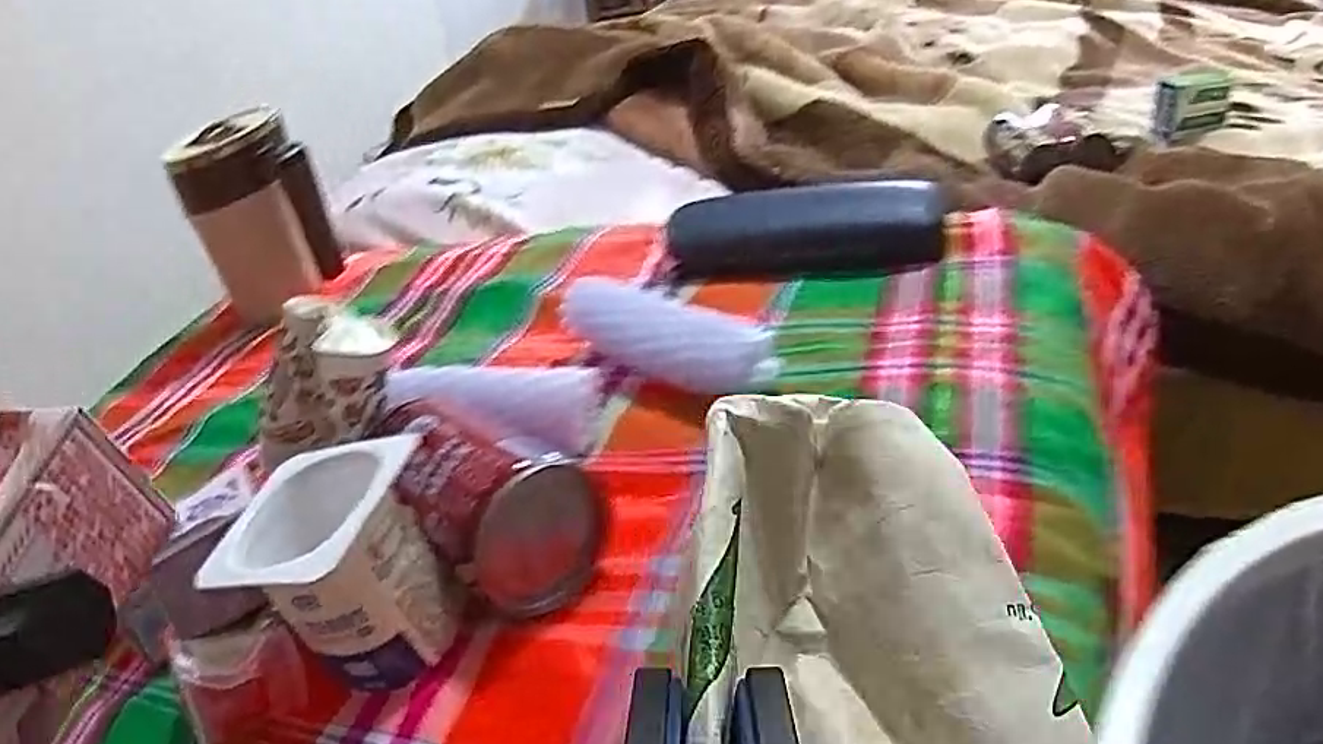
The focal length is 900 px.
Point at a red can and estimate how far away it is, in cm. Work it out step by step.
Location: (513, 518)
Opposite edges: (436, 546), (545, 450)
Size in pixels = √((545 − 436)² + (546 − 450)²) = 145 px
True size ≈ 4.4 cm
Depth = focal length × true size / size in pixels = 900 × 4.4 / 145 = 27.3 cm
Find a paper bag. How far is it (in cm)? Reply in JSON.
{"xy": [847, 564], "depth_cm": 13.0}
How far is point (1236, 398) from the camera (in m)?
0.55
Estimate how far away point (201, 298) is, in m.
1.35
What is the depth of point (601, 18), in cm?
236.5
